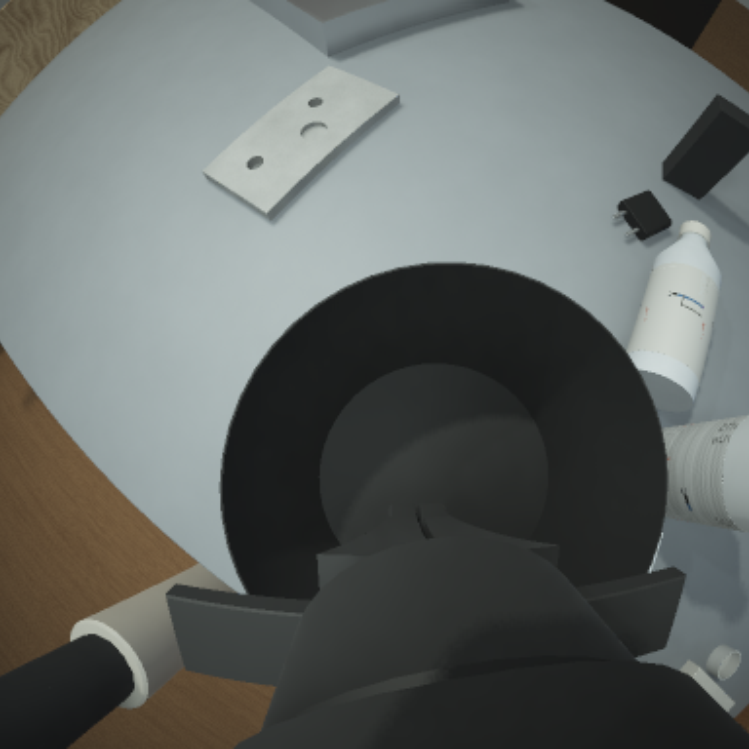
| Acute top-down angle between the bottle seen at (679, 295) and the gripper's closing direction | 60 deg |
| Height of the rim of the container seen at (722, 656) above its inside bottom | 14mm |
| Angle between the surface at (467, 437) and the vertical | 90 deg |
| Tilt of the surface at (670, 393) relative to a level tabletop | 89 deg |
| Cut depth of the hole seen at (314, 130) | 6mm |
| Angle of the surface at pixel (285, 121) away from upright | 90 deg |
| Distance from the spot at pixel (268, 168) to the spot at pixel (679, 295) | 340mm |
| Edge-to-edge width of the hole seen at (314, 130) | 25mm |
